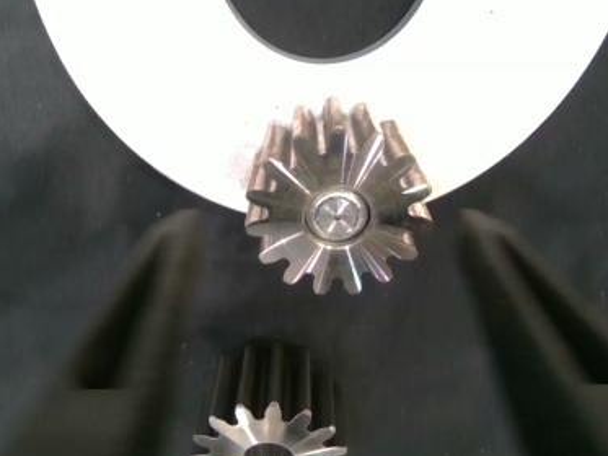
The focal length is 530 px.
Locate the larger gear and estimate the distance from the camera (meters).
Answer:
(336,201), 0.114 meters

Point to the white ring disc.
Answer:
(123, 56)

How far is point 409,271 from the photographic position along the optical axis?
0.167 m

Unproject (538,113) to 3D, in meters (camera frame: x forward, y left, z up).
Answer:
(0.137, -0.059, 0.029)

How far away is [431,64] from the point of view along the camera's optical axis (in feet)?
0.436

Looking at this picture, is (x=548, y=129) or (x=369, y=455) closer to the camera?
(x=548, y=129)

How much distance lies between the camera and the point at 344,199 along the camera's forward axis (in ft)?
0.374

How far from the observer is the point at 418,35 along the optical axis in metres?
0.131

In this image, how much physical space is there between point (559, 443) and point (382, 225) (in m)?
0.053

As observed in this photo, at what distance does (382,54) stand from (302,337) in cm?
9.4

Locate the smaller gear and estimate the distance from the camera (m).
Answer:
(271, 447), 0.167 m

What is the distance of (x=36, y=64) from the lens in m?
0.137

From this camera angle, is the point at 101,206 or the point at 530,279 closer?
the point at 530,279

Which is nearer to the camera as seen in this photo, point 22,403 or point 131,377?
point 131,377

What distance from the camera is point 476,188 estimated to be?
154mm

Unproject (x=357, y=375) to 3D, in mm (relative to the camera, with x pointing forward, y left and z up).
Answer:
(186, -19, -52)

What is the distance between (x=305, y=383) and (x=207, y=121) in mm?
87

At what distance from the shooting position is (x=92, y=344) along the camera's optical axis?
8.3 cm

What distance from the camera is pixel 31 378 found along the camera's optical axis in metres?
0.187

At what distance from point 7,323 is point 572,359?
172 mm
